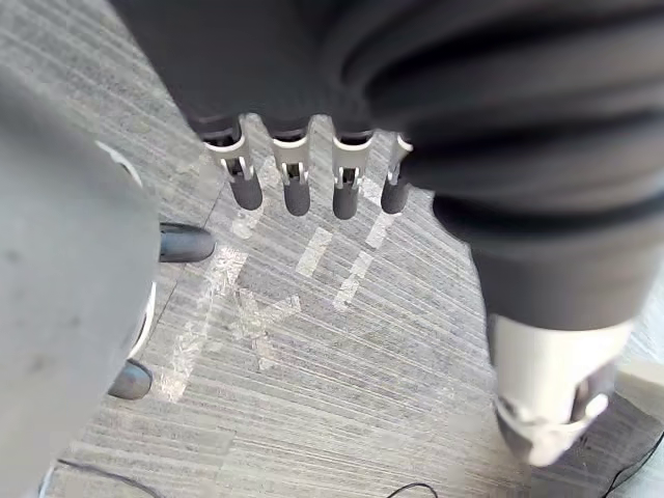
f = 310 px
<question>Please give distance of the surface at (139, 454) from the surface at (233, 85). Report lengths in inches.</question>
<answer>29.6</answer>
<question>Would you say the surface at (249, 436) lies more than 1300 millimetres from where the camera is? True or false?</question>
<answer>False</answer>
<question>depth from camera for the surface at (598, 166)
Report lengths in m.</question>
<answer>0.043</answer>
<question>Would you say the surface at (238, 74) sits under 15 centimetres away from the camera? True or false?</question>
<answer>True</answer>
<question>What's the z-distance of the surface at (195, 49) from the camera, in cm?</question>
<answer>6.3</answer>
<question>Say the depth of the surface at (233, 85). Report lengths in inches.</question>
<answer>3.0</answer>
